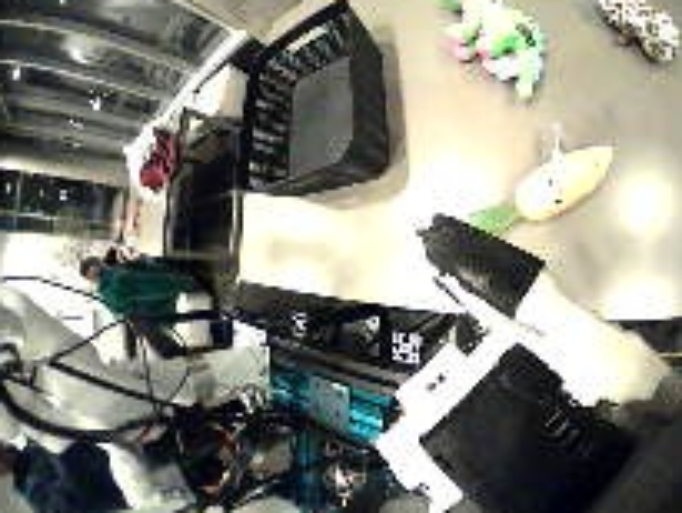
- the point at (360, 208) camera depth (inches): 18.4
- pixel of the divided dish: Not in the image
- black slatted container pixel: (321, 101)
